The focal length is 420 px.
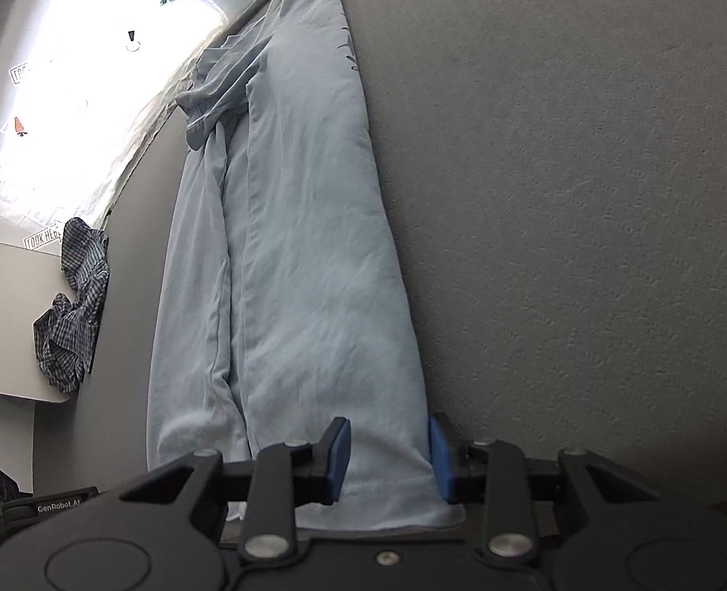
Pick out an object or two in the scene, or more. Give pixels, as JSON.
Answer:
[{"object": "crumpled navy-and-white checked cloth", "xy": [76, 303]}]

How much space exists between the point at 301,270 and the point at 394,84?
0.134 m

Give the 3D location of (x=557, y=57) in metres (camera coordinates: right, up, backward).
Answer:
(0.093, 0.121, -0.166)

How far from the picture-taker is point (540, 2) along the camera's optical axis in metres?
0.182

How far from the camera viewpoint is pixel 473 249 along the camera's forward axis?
0.174m

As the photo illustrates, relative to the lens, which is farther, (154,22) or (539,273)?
(154,22)

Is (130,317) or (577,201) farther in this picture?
(130,317)

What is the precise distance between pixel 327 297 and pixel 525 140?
0.395 feet

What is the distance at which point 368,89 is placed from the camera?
26.3cm

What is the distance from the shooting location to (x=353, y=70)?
0.878ft

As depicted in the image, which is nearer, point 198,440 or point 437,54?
point 437,54

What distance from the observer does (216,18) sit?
1.949 feet

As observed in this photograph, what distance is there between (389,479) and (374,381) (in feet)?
0.136

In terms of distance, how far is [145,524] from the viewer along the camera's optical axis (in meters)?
0.055

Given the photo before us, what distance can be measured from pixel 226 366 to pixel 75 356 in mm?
695

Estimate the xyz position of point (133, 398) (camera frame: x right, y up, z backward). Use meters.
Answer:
(-0.273, -0.116, -0.428)

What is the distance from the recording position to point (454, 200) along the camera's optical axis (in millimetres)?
187

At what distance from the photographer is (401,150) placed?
0.222 metres
